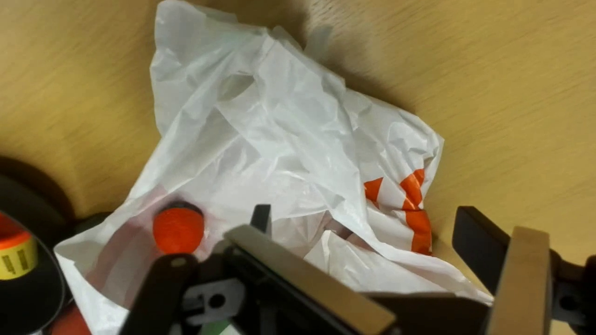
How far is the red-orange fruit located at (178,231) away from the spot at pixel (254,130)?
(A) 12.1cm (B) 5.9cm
A
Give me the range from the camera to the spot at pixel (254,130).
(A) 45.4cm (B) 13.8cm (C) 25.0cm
C
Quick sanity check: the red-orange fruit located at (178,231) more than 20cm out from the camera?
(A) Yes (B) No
A
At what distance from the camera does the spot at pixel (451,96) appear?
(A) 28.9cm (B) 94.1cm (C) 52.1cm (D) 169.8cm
A
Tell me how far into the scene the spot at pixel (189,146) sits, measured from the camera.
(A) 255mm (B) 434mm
A
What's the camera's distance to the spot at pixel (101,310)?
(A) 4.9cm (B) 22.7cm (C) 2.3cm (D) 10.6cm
B
